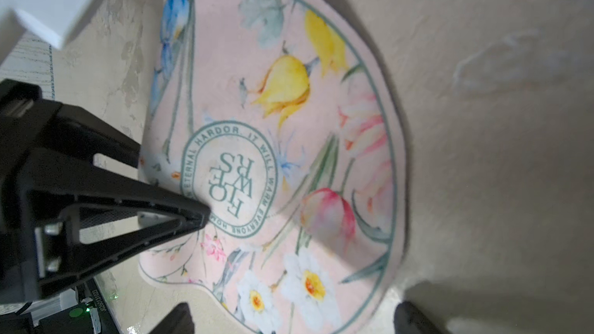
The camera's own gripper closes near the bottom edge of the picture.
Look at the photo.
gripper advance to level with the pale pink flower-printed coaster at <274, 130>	5.0 centimetres.
